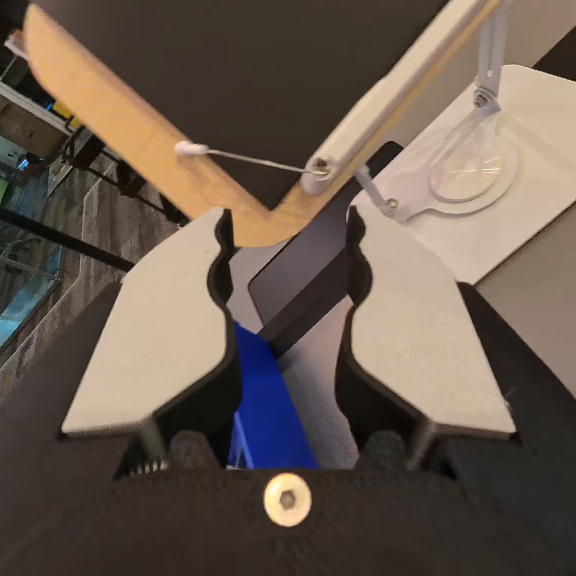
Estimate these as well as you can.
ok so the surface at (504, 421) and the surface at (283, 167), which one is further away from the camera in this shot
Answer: the surface at (283, 167)
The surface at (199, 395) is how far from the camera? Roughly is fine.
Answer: approximately 7 cm
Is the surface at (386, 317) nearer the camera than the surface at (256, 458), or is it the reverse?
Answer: the surface at (386, 317)
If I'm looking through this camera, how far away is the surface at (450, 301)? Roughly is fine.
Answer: approximately 9 cm
